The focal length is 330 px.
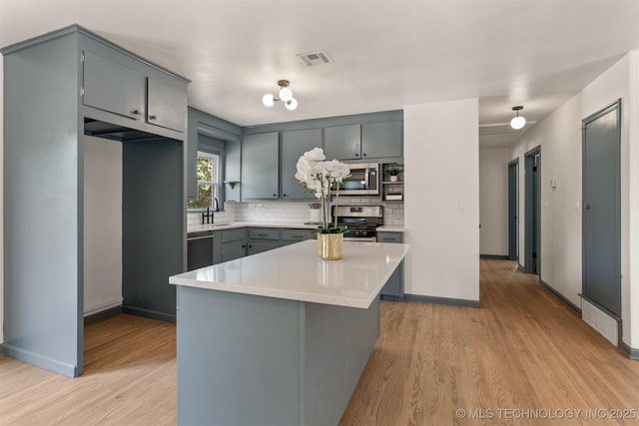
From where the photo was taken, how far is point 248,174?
16.9ft

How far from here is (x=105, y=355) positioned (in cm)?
264

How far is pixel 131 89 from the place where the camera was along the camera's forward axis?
103 inches

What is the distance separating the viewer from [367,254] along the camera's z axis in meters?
2.11

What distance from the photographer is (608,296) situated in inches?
115

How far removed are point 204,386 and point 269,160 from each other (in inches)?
149

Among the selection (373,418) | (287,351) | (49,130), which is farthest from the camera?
(49,130)

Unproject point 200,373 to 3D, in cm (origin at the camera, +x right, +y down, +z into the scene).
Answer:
(-56, 76, 157)

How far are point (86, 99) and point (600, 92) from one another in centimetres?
431

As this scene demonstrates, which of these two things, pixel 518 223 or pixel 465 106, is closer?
pixel 465 106

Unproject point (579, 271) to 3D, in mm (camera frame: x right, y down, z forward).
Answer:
(2812, 637, 3604)

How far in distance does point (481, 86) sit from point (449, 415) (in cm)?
298

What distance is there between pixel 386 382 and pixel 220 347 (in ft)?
4.15

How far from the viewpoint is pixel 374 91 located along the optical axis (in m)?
3.53

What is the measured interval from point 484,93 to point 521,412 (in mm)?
3007

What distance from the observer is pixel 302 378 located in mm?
1366

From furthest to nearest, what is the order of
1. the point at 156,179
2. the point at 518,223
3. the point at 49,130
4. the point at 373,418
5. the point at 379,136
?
the point at 518,223 → the point at 379,136 → the point at 156,179 → the point at 49,130 → the point at 373,418

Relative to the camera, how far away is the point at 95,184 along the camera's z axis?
3387 millimetres

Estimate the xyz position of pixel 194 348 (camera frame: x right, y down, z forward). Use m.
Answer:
(-0.59, 0.64, 1.58)

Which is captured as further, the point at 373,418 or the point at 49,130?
the point at 49,130

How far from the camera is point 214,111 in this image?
4309 mm

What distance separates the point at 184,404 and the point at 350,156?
351 centimetres

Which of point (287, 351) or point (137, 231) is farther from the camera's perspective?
point (137, 231)
